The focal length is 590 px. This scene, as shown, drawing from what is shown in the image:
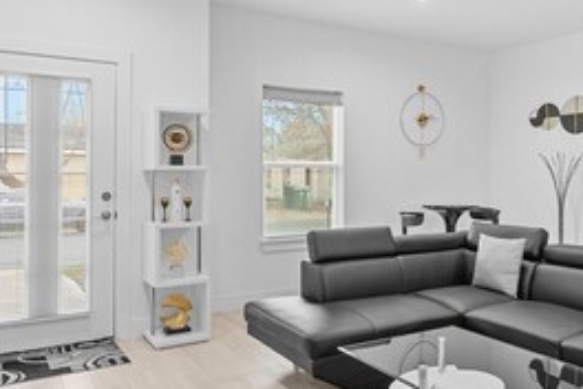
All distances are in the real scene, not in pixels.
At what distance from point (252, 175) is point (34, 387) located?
2.64 meters

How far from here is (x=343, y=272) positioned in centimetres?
398

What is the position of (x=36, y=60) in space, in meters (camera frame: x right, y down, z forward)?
(-1.72, -0.93, 4.36)

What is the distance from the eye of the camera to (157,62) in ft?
15.6

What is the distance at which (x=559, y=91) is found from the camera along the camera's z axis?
20.4ft

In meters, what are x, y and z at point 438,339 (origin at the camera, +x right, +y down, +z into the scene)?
(0.75, 0.72, 2.91)

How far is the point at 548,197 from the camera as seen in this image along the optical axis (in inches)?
250

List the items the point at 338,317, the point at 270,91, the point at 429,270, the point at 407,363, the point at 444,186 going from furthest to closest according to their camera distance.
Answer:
the point at 444,186
the point at 270,91
the point at 429,270
the point at 338,317
the point at 407,363

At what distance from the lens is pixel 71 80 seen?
447 centimetres

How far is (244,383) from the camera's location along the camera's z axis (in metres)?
3.65

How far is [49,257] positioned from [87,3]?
183 centimetres

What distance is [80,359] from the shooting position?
4.21m

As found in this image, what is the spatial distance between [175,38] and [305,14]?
1456 mm

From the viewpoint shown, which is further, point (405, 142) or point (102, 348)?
point (405, 142)

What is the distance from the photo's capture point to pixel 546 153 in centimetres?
636

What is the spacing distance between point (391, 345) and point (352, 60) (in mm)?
3876

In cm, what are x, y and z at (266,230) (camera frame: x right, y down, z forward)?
(-21, 35, 585)

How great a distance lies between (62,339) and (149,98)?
1.85 meters

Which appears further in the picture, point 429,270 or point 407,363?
point 429,270

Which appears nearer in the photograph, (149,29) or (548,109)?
(149,29)

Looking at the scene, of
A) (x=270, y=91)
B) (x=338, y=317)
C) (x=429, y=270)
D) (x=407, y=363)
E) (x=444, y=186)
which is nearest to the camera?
(x=407, y=363)

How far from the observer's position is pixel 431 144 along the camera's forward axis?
6703 millimetres

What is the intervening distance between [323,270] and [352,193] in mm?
2399
